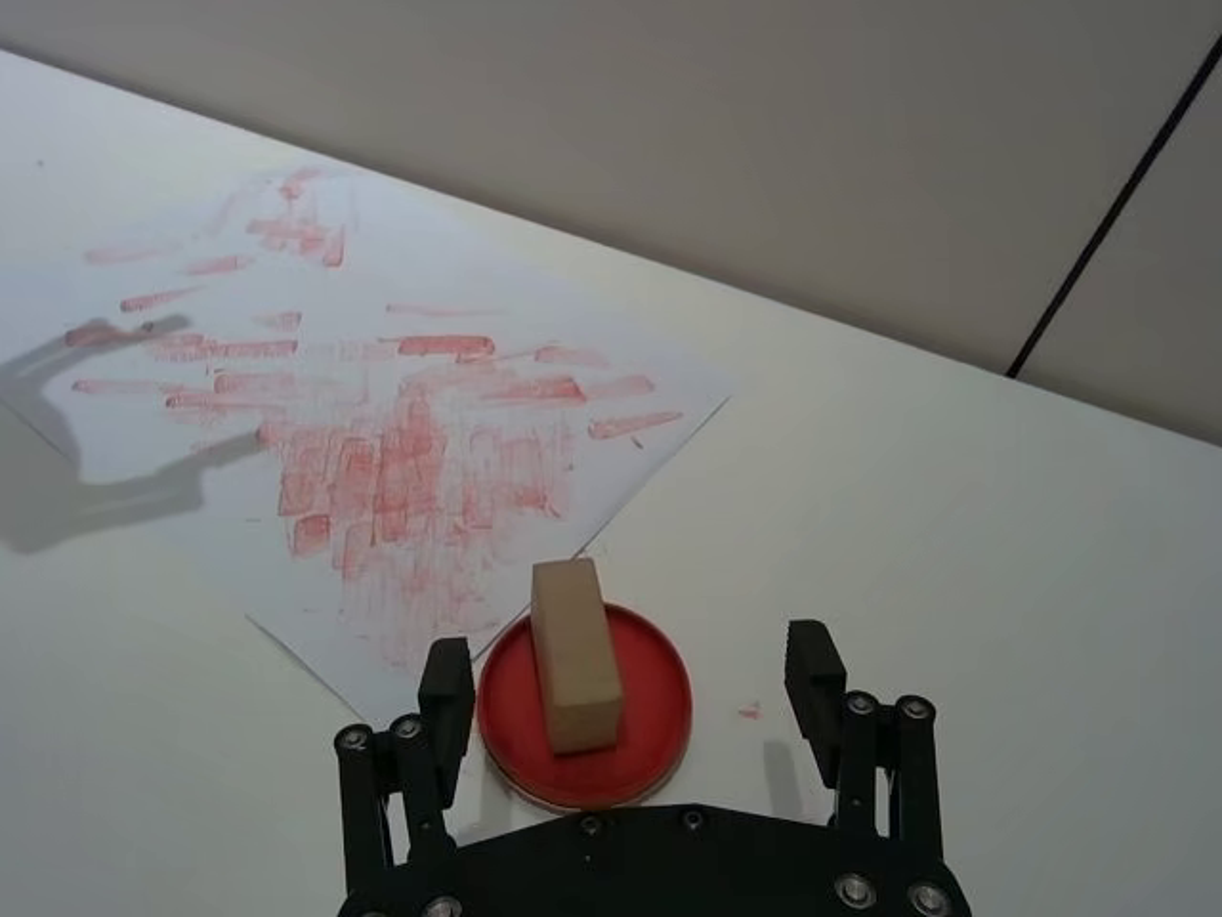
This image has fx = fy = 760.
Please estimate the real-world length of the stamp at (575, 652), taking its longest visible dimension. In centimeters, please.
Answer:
close to 5.4 cm
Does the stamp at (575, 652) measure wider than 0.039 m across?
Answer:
no
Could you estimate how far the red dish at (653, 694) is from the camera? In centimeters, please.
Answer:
Approximately 23.2 cm.
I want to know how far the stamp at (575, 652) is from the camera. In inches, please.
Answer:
The camera is 8.0 in from the stamp at (575, 652).
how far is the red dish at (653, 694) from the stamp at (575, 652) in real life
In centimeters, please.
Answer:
Around 4.2 cm, point to point.
